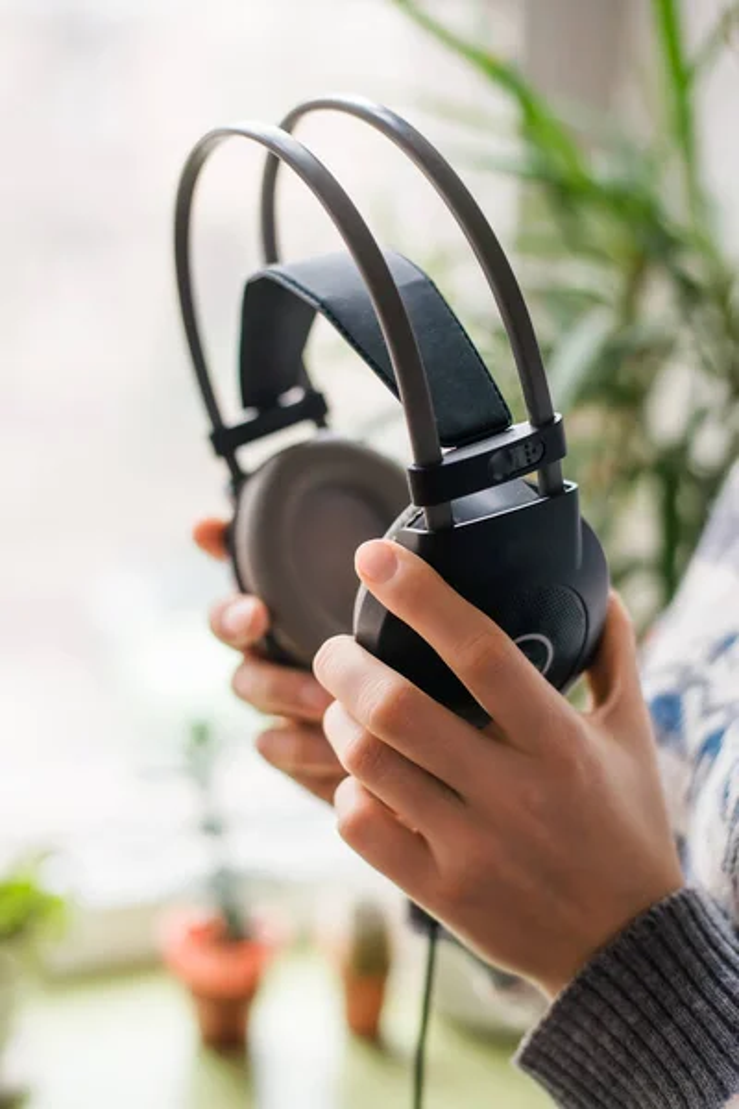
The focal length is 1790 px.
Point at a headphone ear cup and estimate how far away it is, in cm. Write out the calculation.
Position in the image: (311, 536)
Edges: (274, 653), (344, 440)
Apparent size = √((344 − 274)² + (653 − 440)²) = 224 px
Actual size ≈ 8.6 cm
Depth = focal length × actual size / apparent size = 1790 × 8.6 / 224 = 68.7 cm
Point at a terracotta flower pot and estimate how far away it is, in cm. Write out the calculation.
Position in the image: (217, 974)
Edges: (191, 915), (242, 1047)
Apparent size = √((242 − 191)² + (1047 − 915)²) = 142 px
Actual size ≈ 8.5 cm
Depth = focal length × actual size / apparent size = 1790 × 8.5 / 142 = 107.1 cm
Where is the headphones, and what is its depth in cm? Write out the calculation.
Position in the image: (448, 424)
Edges: (259, 124), (486, 718)
Apparent size = √((486 − 259)² + (718 − 124)²) = 636 px
Actual size ≈ 19.5 cm
Depth = focal length × actual size / apparent size = 1790 × 19.5 / 636 = 54.9 cm
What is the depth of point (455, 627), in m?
0.528
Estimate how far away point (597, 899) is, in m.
0.583
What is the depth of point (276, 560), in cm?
68.1
